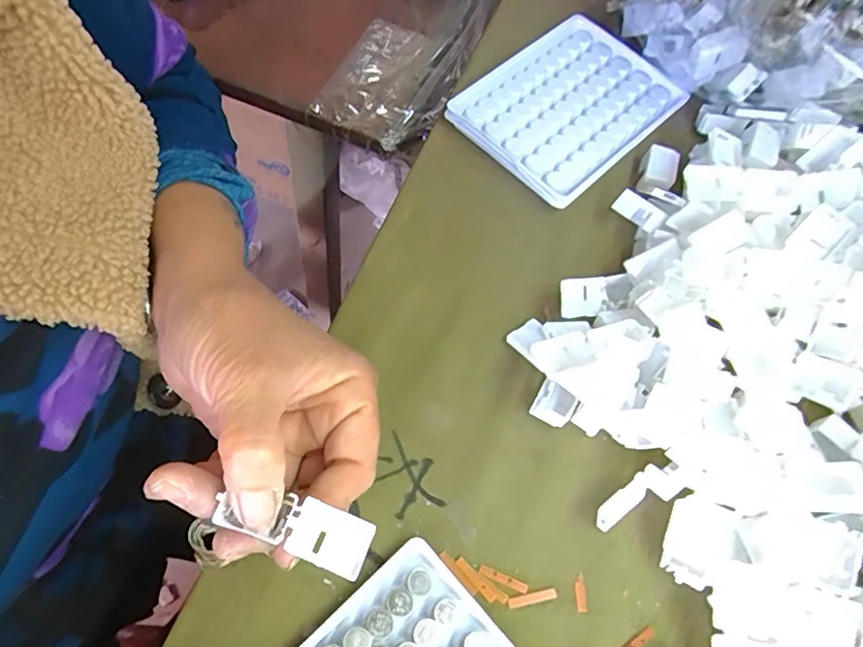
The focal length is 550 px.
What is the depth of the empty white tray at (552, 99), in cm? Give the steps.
Endpoints: (500, 165), (632, 50)
True span ≈ 10.7 cm
Span in pixels = √((632 - 500)² + (165 - 50)²) = 175 px
Distance = focal length · true span / span in pixels = 550 · 10.7 / 175 = 33.6 cm
